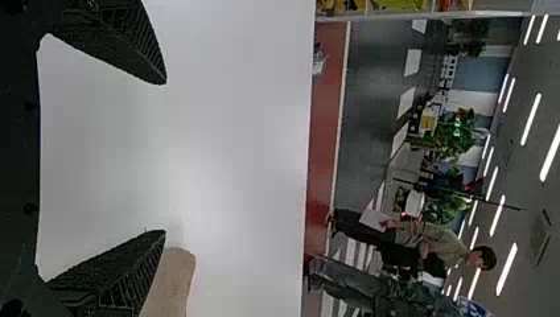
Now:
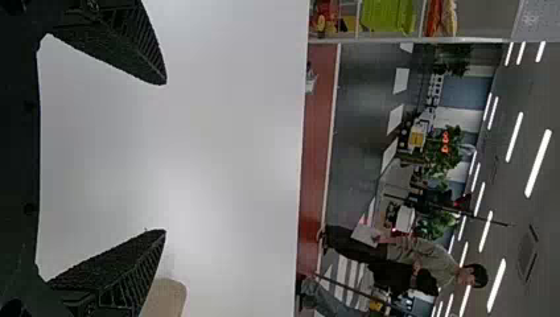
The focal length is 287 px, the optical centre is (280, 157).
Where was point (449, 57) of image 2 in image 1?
[464, 37]
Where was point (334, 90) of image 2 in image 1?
[343, 74]
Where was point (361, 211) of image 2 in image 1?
[370, 196]
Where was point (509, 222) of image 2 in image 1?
[521, 206]
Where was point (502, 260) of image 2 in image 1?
[513, 244]
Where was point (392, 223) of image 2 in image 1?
[402, 208]
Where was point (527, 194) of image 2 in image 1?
[542, 180]
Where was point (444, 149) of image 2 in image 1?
[456, 133]
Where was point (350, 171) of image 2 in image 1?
[359, 155]
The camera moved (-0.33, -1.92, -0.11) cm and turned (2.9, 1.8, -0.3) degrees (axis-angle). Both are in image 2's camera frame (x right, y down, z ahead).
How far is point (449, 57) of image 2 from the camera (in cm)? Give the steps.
Same point in image 1: (464, 37)
Lens distortion: small
Corrected for the turn = (464, 37) rotated by (-2.9, -1.8, 0.3) degrees = (449, 57)
Shift in x = 449 - 449 = 0 px, too small to triangulate
Depth: about 826.6 cm
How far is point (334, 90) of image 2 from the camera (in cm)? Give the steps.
Same point in image 1: (343, 74)
Lens distortion: small
Corrected for the turn = (343, 74) rotated by (-2.9, -1.8, 0.3) degrees = (333, 90)
Shift in x = 333 - 334 = -1 px, too small to triangulate
Depth: about 314.7 cm
